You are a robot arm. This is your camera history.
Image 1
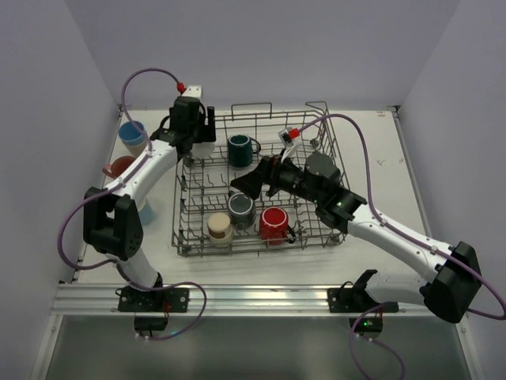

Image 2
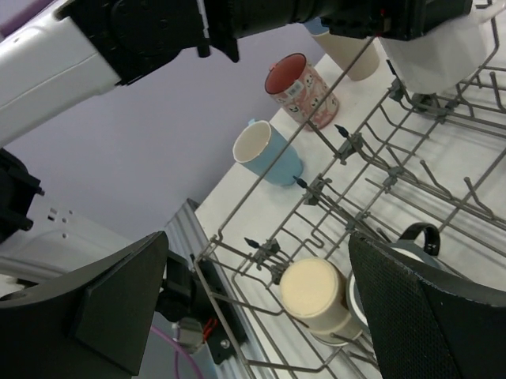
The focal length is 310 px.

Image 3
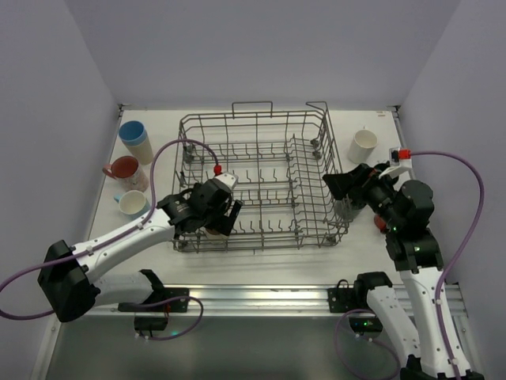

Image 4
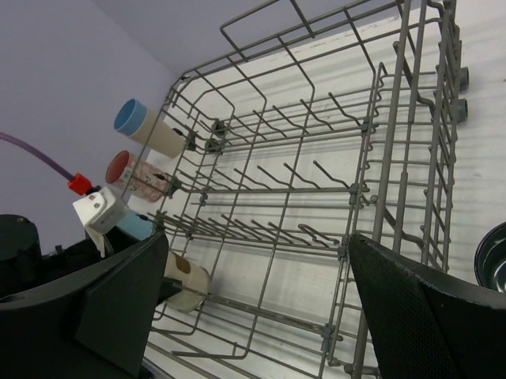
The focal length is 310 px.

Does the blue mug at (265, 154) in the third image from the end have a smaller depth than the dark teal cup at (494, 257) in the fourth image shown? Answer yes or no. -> No.
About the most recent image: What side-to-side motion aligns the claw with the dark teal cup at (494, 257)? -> Right: 9.2 inches.
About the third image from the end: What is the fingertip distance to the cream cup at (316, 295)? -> 6.9 inches.
